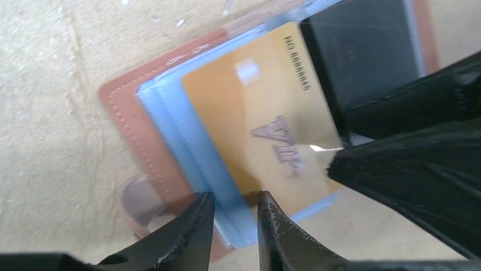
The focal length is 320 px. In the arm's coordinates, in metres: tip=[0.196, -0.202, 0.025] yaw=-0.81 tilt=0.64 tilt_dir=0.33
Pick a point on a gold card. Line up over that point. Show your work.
Gold card: pixel (266, 118)
Going straight down, the gripper lands at: (234, 197)
Gap right in the picture: about 0.015 m
Gap up in the picture: about 0.037 m
Picture right, in the arm's axes = (cos(yaw), sin(yaw)) = (cos(-0.81), sin(-0.81)) = (0.689, -0.724)
Picture up, in the arm's axes = (-sin(yaw), cos(yaw)) = (0.724, 0.689)
Move = gap right * picture right + gap up * picture up = 0.015 * (0.689, -0.724) + 0.037 * (0.724, 0.689) = (0.037, 0.015) m
Target = tip + move = (0.196, -0.202) + (0.037, 0.015) = (0.233, -0.187) m
Distance to move = sqrt(0.037^2 + 0.015^2) = 0.040 m
Already lined up (within 0.02 m)? 0.040 >= 0.02, so no
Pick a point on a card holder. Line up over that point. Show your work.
Card holder: pixel (143, 108)
Going straight down, the gripper lands at: (234, 197)
Gap right in the picture: about -0.037 m
Gap up in the picture: about 0.042 m
Picture right, in the arm's axes = (cos(yaw), sin(yaw)) = (cos(-0.81), sin(-0.81)) = (0.689, -0.724)
Picture up, in the arm's axes = (-sin(yaw), cos(yaw)) = (0.724, 0.689)
Move = gap right * picture right + gap up * picture up = -0.037 * (0.689, -0.724) + 0.042 * (0.724, 0.689) = (0.005, 0.056) m
Target = tip + move = (0.196, -0.202) + (0.005, 0.056) = (0.201, -0.146) m
Distance to move = sqrt(0.005^2 + 0.056^2) = 0.056 m
Already lined up (within 0.02 m)? 0.056 >= 0.02, so no
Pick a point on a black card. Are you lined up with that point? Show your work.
Black card: pixel (364, 35)
Going straight down, the gripper lands at: (234, 197)
Gap right in the picture: about 0.063 m
Gap up in the picture: about 0.074 m
Picture right, in the arm's axes = (cos(yaw), sin(yaw)) = (cos(-0.81), sin(-0.81)) = (0.689, -0.724)
Picture up, in the arm's axes = (-sin(yaw), cos(yaw)) = (0.724, 0.689)
Move = gap right * picture right + gap up * picture up = 0.063 * (0.689, -0.724) + 0.074 * (0.724, 0.689) = (0.097, 0.005) m
Target = tip + move = (0.196, -0.202) + (0.097, 0.005) = (0.293, -0.197) m
Distance to move = sqrt(0.097^2 + 0.005^2) = 0.097 m
Lined up (within 0.02 m)? 0.097 >= 0.02, so no
